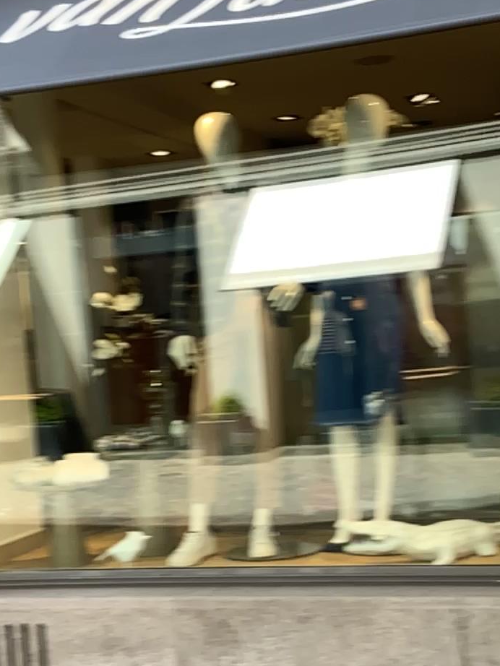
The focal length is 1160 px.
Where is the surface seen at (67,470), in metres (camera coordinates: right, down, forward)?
(-0.77, 0.58, 4.91)

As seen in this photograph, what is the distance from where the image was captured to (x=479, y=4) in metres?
3.48

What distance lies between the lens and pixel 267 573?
4383 mm

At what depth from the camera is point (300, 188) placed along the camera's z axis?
16.2 feet

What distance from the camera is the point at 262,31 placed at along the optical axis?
3.67 m

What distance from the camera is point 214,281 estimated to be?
498 cm

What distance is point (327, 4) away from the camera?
366 centimetres

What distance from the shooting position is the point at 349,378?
4.65 metres

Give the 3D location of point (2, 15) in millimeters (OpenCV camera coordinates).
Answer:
(-889, -1139, 4268)

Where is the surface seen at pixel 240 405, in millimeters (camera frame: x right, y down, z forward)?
(-38, 310, 4933)

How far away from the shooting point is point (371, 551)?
176 inches

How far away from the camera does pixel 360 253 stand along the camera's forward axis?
4.75 metres
